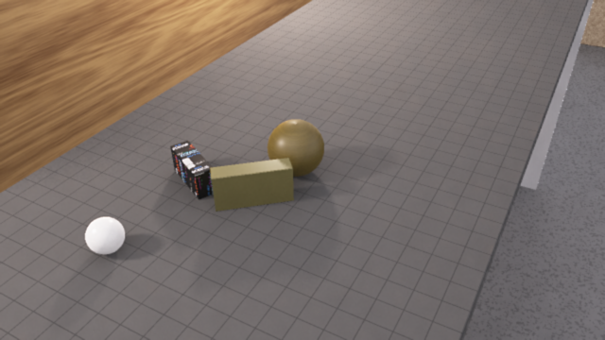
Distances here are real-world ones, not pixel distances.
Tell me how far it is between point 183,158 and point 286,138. 131mm.
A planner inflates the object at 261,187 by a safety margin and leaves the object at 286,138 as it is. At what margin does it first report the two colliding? 4mm.
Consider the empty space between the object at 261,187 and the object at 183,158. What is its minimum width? 10mm.
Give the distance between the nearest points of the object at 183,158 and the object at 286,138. 72mm.
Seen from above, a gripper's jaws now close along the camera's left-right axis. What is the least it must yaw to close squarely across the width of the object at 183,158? 33°.
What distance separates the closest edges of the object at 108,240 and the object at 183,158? 100mm.
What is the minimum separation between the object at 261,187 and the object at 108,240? 106mm.
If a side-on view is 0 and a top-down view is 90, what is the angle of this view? 36°.
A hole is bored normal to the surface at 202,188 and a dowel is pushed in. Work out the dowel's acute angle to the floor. 1°.
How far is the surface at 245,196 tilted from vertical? 0°.
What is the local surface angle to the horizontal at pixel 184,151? 0°.
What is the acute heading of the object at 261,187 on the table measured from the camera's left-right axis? 12°.
